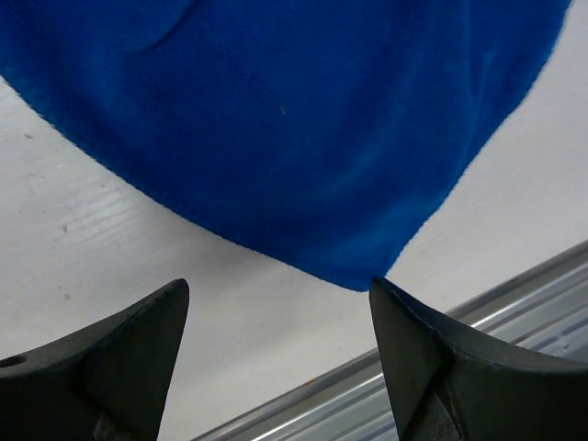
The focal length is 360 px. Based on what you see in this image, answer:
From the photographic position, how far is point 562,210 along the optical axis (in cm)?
22.8

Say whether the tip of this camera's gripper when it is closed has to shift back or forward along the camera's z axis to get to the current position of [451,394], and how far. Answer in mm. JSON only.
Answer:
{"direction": "back", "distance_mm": 73}

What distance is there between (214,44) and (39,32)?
5.8 cm

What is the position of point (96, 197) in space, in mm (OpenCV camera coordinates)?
(-88, -11, 153)

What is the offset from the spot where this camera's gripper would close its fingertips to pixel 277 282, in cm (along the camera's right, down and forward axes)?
(-0.4, 0.8, 4.9)

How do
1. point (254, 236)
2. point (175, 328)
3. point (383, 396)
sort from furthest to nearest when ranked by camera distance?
point (383, 396), point (254, 236), point (175, 328)

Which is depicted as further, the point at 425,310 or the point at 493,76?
the point at 493,76

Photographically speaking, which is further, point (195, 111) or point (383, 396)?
point (383, 396)

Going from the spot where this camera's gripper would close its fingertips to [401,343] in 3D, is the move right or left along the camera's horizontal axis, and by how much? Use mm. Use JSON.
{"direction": "right", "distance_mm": 39}

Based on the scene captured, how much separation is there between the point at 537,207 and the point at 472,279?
0.196ft

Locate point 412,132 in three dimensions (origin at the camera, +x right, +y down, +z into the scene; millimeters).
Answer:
(54, -44, 174)

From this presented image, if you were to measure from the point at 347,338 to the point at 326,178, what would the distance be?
0.113 m

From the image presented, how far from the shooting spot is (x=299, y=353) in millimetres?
226

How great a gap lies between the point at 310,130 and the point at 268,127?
0.019 m

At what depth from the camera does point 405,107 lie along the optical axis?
0.167m

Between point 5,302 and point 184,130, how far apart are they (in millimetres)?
117

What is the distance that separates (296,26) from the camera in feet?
0.456

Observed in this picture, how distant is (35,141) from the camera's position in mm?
138

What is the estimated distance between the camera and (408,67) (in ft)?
0.520

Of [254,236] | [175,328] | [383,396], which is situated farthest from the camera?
[383,396]

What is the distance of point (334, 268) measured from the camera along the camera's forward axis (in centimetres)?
19.9

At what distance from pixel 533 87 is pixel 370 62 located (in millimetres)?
94

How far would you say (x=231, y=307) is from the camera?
0.645 ft

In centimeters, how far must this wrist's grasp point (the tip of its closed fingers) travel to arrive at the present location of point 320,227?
4.6

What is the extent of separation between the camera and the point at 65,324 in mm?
176

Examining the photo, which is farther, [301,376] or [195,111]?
[301,376]

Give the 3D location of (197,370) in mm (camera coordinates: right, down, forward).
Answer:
(-61, 87, 211)
